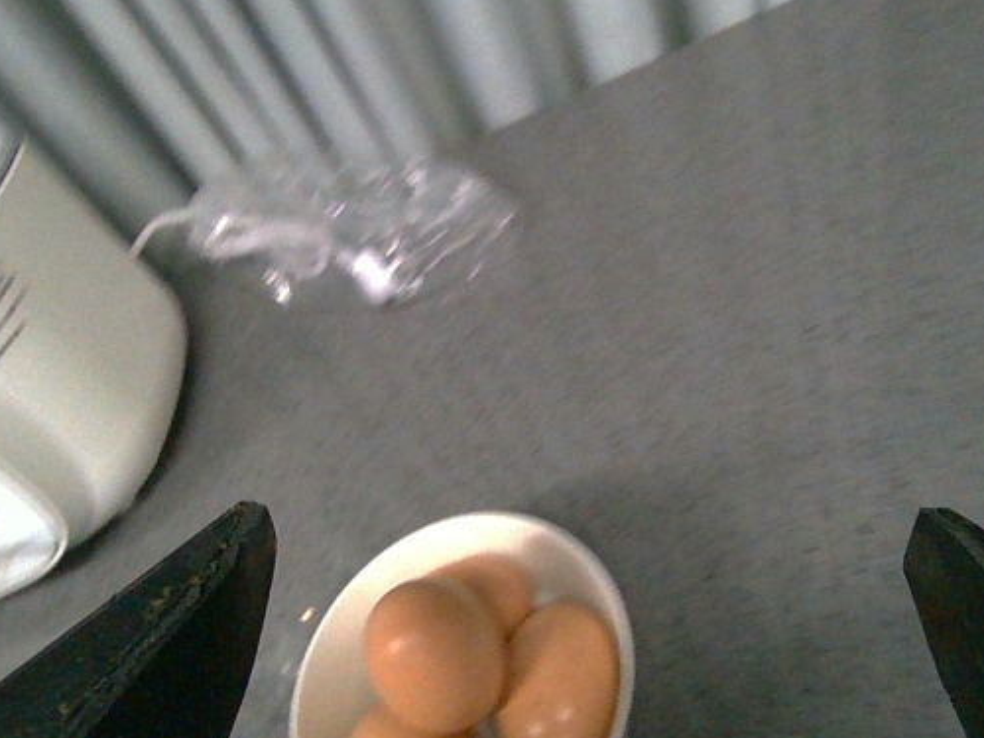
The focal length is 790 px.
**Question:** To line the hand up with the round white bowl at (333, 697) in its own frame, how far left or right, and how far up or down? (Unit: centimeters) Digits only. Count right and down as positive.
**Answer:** (-7.1, 17.2)

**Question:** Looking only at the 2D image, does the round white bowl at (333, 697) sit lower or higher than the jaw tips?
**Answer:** lower

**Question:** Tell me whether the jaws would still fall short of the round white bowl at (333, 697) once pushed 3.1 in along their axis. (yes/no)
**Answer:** yes

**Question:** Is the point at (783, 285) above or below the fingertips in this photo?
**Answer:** above

